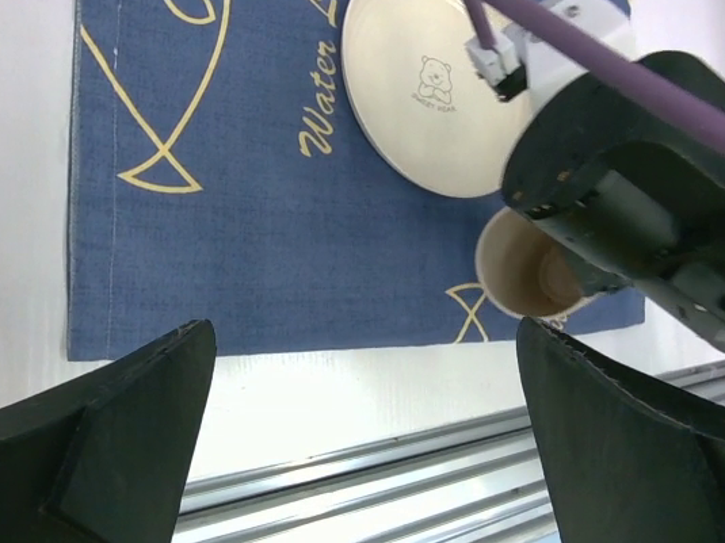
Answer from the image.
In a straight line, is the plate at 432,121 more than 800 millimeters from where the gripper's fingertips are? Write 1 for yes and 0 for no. 0
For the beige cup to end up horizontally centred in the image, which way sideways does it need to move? left
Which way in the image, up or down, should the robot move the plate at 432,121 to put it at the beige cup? down
